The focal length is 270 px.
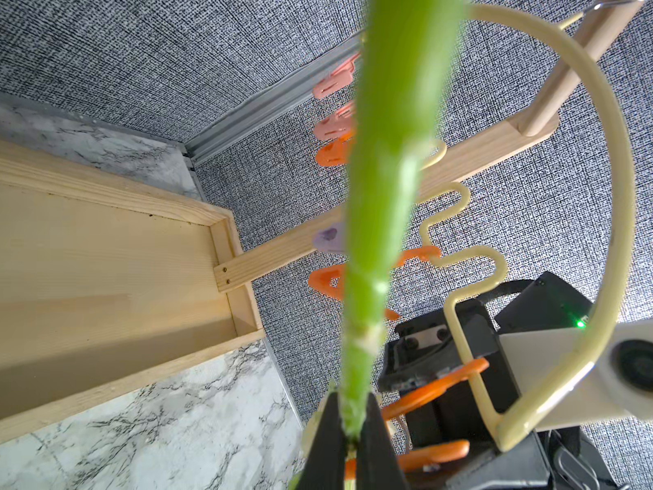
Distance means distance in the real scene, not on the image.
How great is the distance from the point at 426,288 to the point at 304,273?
0.26 meters

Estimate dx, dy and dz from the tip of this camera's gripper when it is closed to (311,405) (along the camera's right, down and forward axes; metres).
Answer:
(-0.040, 0.297, 0.538)

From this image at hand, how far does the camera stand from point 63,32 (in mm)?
311

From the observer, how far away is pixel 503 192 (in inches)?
19.06

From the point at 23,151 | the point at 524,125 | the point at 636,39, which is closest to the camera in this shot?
the point at 23,151

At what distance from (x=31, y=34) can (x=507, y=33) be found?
65.1cm

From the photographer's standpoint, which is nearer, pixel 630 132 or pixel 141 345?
pixel 141 345

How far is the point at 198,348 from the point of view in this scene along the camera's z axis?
417 mm

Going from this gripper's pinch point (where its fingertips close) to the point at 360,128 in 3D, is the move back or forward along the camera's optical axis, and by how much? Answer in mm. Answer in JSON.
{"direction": "back", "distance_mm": 53}

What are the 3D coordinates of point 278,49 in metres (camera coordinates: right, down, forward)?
(-0.074, -0.291, 0.445)

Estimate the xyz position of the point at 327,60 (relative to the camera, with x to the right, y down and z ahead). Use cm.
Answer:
(0.4, -31.5, 50.6)

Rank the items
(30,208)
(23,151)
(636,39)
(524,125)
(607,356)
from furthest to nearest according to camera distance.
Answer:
(636,39) > (524,125) > (30,208) > (23,151) > (607,356)

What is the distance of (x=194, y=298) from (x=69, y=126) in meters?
0.26

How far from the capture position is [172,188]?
0.49m

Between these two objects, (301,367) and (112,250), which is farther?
(301,367)

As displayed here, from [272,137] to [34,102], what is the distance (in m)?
0.33

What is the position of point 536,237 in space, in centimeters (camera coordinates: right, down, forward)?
(38.8, -1.2, 47.7)

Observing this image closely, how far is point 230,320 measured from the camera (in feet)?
1.62

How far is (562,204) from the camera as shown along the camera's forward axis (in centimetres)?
46.2

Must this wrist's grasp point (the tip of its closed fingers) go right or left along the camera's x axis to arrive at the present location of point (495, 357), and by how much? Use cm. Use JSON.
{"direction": "right", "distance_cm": 8.8}

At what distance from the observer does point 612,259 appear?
0.259ft

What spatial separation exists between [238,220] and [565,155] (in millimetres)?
642

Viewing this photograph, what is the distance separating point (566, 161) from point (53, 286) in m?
0.74

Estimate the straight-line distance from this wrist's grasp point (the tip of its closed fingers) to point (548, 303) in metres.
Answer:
0.17

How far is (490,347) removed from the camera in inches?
5.76

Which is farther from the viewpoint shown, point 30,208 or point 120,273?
point 120,273

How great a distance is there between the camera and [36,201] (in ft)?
1.01
